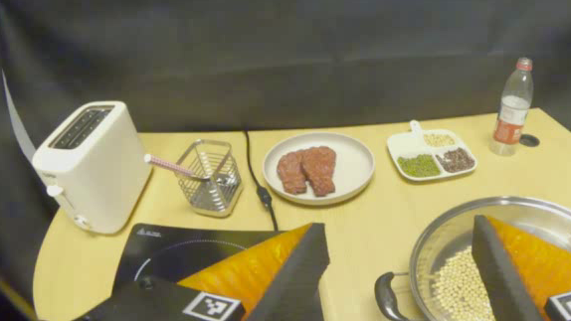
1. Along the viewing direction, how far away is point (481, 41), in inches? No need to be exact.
23 in
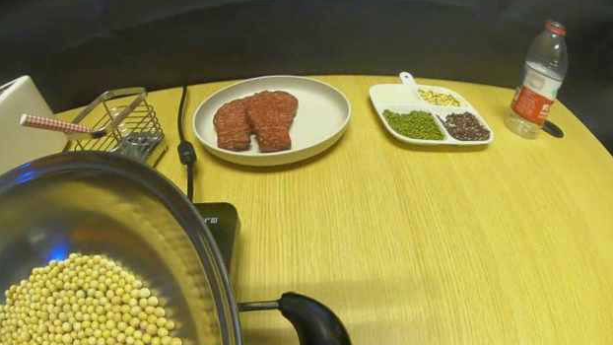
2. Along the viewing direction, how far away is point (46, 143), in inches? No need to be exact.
13 in
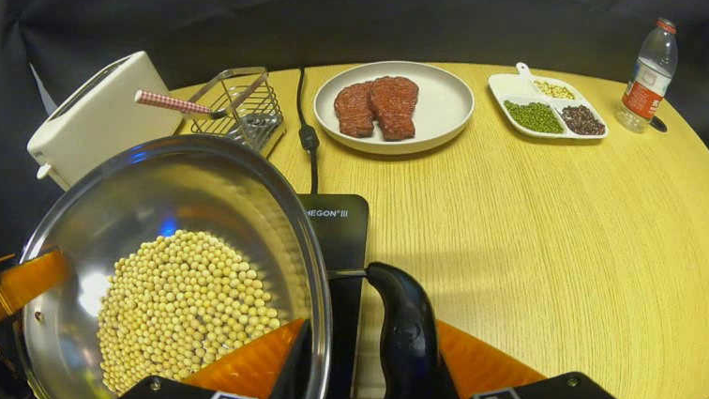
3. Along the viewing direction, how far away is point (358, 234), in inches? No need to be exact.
8 in
